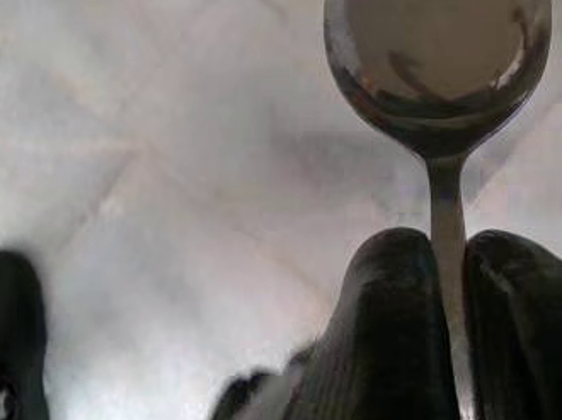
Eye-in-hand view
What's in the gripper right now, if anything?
A metal spoon.
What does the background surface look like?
Pale, whitish and marble-like.
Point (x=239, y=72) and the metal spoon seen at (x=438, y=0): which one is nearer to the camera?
metal spoon seen at (x=438, y=0)
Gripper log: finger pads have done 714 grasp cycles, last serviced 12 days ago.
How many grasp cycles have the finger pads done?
714 cycles.
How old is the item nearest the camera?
Can't tell from the photo.
